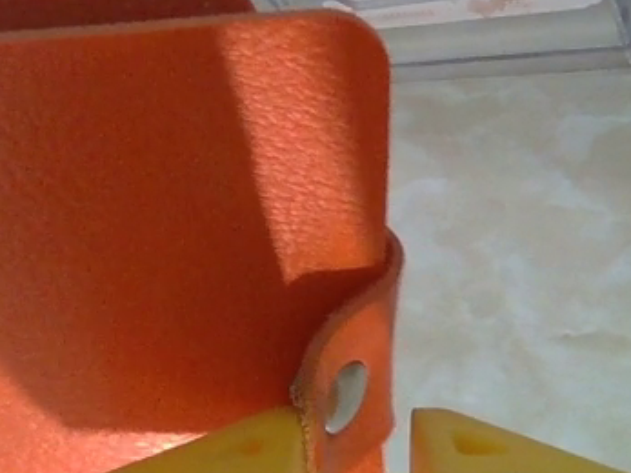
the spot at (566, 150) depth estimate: 21 cm
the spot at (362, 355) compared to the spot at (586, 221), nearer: The spot at (362, 355)
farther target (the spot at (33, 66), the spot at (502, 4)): The spot at (502, 4)
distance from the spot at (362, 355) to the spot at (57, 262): 4 cm
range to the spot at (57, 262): 8 cm
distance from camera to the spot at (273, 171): 8 cm
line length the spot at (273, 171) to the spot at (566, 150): 16 cm
